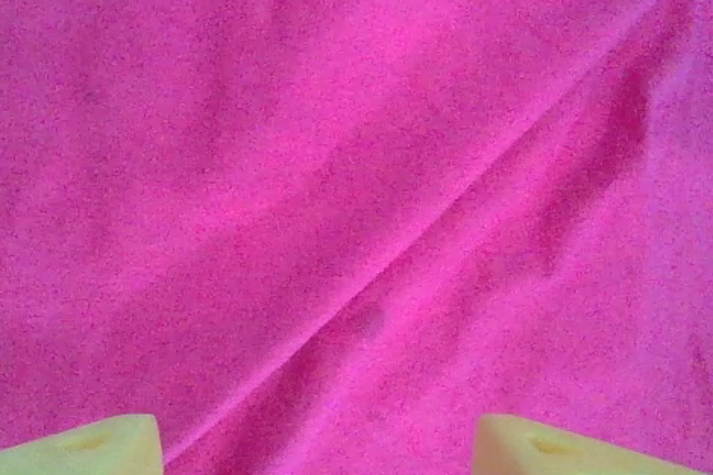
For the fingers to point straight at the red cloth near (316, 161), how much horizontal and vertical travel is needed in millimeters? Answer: 0 right and 5 up
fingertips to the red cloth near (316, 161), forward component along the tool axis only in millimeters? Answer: 119
